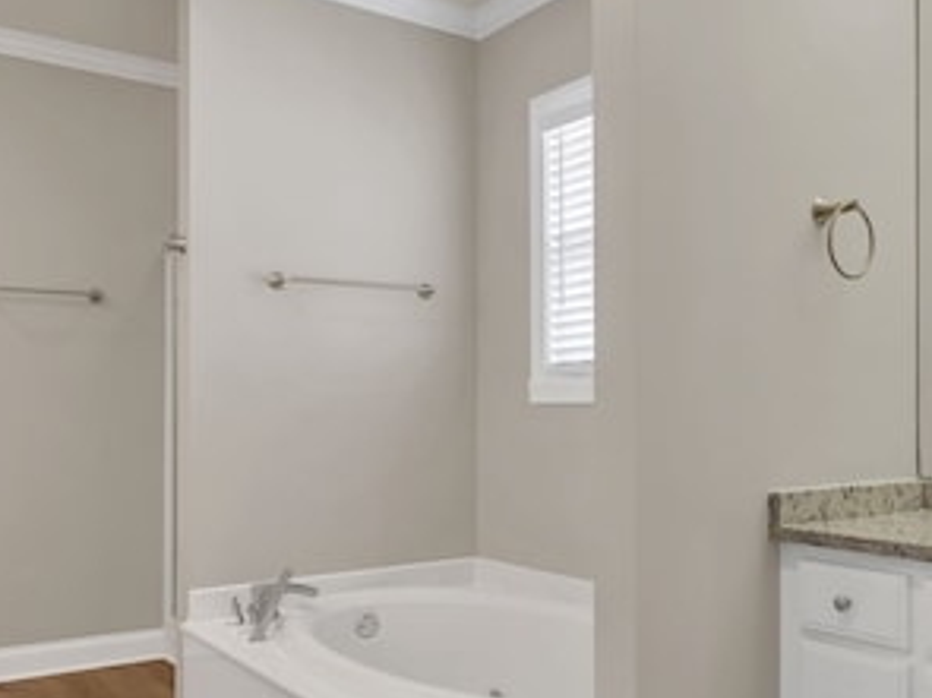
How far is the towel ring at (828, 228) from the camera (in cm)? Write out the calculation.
Edge pixels: (823, 199), (856, 281)
Real size ≈ 18.9 cm
Apparent size = √((856 − 823)² + (281 − 199)²) = 88 px
Focal length ≈ 1000 px
Depth = focal length × real size / apparent size = 1000 × 18.9 / 88 = 214.8 cm
